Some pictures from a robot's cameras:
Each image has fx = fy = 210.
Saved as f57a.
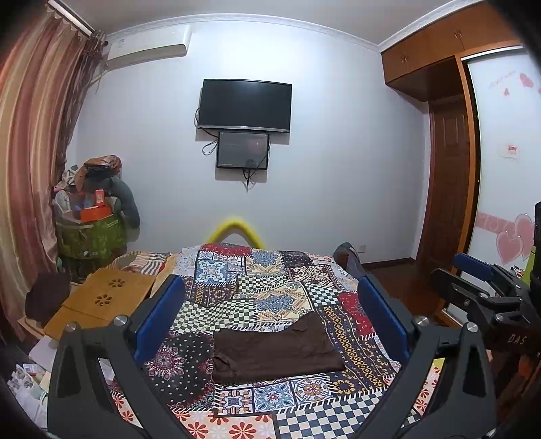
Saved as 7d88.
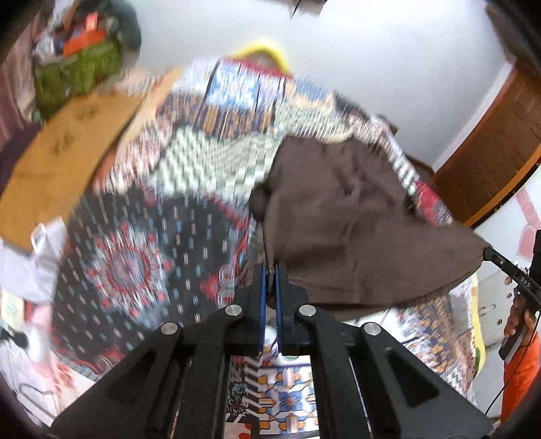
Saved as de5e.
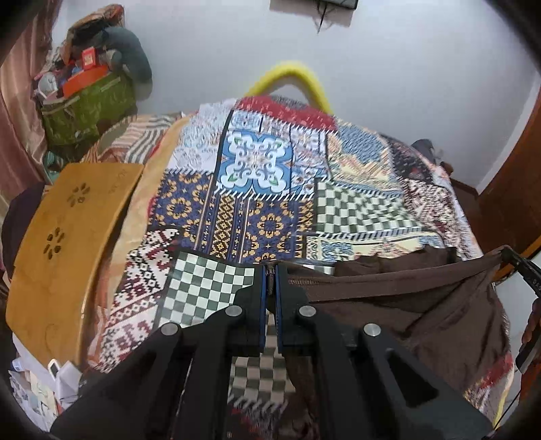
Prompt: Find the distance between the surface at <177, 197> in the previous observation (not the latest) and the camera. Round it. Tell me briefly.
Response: Depth: 25 cm.

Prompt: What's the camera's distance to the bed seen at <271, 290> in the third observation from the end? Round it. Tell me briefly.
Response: About 73 cm from the camera.

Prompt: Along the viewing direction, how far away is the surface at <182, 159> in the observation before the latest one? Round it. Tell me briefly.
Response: That's 35 cm.

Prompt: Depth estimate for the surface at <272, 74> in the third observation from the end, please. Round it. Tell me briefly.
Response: 148 cm from the camera.

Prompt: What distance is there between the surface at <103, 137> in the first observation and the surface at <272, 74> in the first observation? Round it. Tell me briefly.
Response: 162 cm

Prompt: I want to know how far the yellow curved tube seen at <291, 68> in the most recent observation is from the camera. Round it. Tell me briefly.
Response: Close to 92 cm.

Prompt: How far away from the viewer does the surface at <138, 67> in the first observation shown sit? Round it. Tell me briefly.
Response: It's about 124 cm away.

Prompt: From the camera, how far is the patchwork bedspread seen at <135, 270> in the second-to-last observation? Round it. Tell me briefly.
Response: The camera is 18 cm from the patchwork bedspread seen at <135, 270> in the second-to-last observation.

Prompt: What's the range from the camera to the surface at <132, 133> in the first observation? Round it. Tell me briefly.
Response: The camera is 139 cm from the surface at <132, 133> in the first observation.

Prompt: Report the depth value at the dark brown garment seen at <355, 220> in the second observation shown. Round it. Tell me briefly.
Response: Looks like 26 cm.

